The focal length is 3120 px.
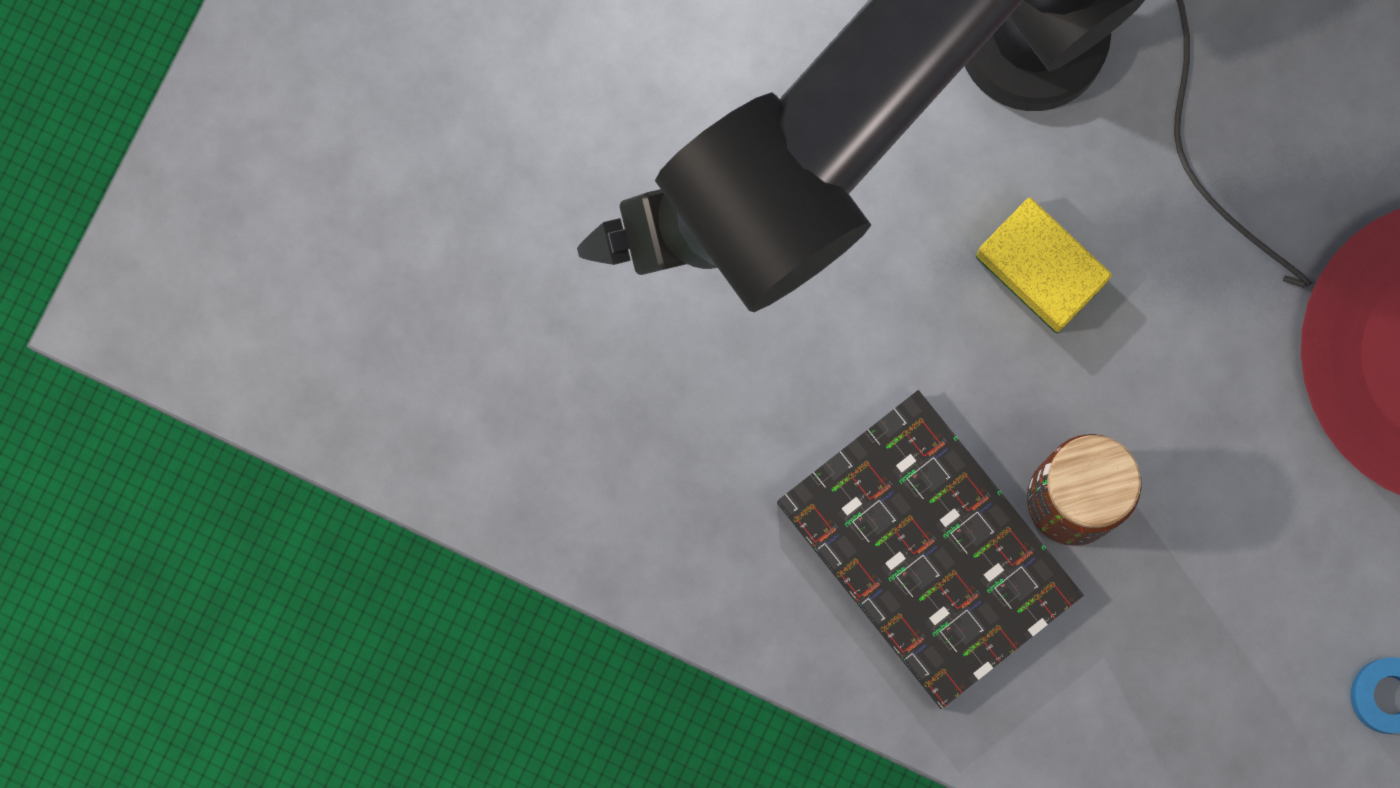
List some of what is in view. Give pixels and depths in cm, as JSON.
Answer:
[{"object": "book", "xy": [929, 549], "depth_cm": 256.8}]

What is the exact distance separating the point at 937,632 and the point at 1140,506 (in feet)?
0.67

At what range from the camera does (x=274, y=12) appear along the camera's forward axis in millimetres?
2657

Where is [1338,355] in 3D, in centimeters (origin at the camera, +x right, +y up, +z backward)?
(53.3, 3.2, -261.0)

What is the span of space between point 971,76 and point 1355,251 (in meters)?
0.35

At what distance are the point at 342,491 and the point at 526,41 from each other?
413mm

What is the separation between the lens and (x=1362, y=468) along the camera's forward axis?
2.58 m

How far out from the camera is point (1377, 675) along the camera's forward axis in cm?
256.5

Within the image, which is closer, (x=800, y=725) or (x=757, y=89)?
(x=757, y=89)

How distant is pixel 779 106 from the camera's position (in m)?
1.99

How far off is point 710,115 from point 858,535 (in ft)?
1.25

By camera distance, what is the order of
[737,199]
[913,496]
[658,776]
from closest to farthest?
[737,199]
[913,496]
[658,776]

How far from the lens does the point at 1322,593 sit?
259.3 cm

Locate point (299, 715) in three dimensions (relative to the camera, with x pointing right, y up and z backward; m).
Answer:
(-0.446, -0.358, -3.476)

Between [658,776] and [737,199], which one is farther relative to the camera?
[658,776]

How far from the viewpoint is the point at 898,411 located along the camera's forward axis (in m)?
2.58

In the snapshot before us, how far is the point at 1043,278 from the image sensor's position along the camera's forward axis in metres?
2.59

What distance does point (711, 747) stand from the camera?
11.396ft
